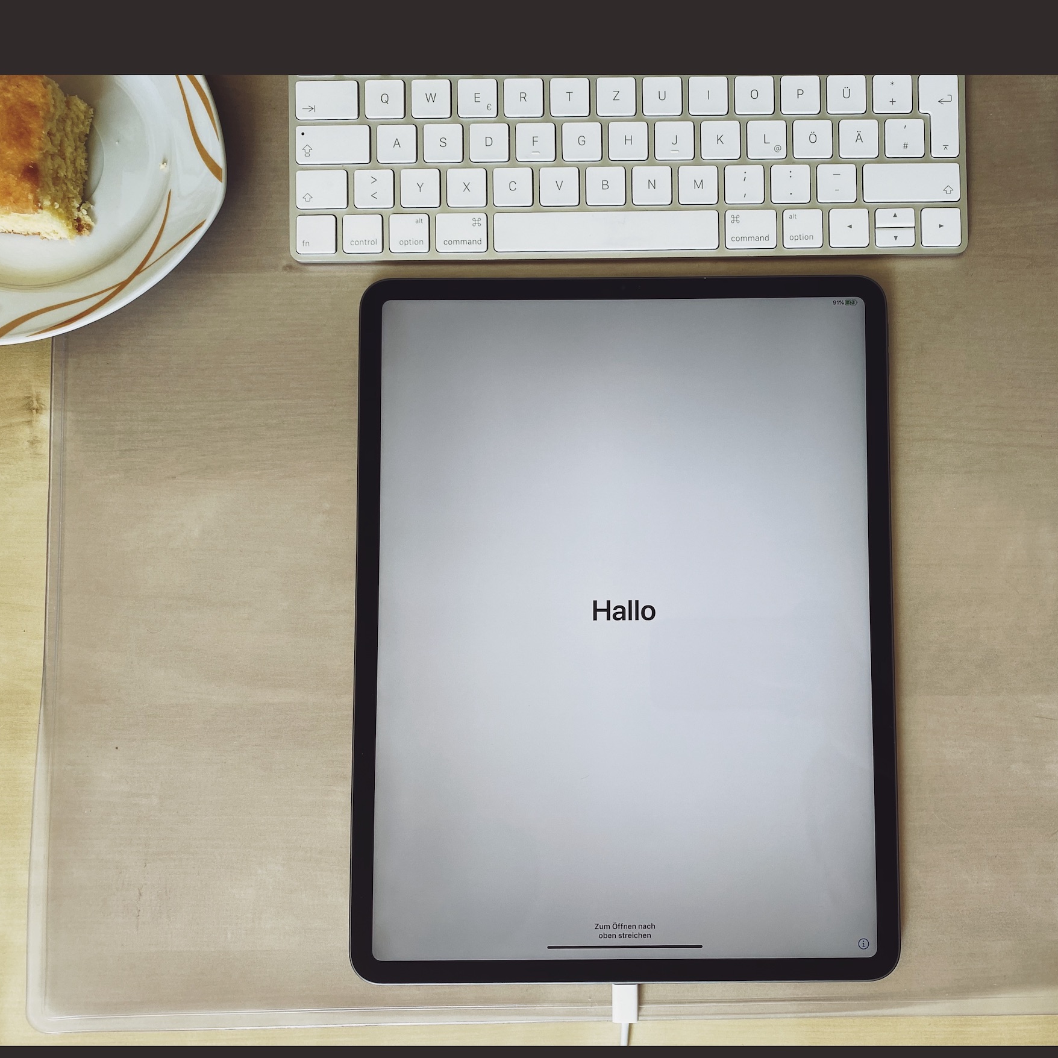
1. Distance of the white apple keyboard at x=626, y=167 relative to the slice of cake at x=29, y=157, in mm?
237 mm
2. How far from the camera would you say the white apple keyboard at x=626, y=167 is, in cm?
43.4 cm
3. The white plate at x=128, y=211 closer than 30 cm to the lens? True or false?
False
